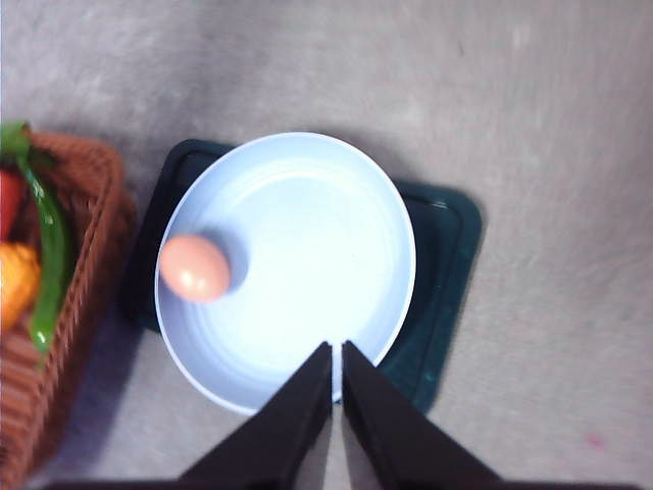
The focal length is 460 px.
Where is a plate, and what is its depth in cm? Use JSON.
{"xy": [307, 218], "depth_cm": 34.4}
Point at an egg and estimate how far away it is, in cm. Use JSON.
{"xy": [194, 267], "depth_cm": 32.5}
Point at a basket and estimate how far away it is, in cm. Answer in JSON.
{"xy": [37, 390], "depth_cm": 33.1}
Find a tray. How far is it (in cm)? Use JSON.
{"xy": [445, 218], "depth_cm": 31.8}
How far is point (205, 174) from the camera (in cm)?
35.3
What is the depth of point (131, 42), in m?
0.45
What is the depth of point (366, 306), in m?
0.32
